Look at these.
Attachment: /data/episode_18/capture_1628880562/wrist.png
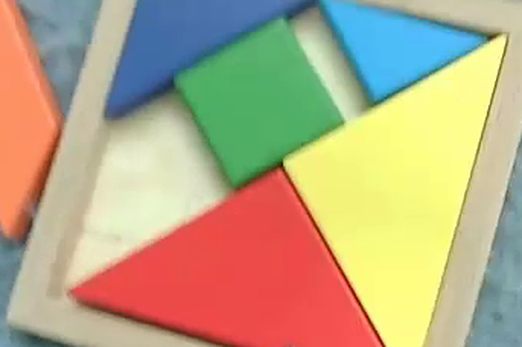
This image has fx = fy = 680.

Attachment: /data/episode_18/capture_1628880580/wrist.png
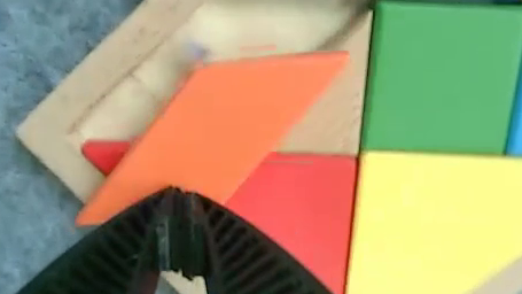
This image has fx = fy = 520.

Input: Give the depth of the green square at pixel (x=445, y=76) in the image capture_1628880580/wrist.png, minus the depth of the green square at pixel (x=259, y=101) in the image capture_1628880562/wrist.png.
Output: -0.063 metres
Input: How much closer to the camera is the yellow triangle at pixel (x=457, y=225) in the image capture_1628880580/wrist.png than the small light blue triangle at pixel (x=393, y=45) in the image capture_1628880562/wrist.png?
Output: 0.053 metres
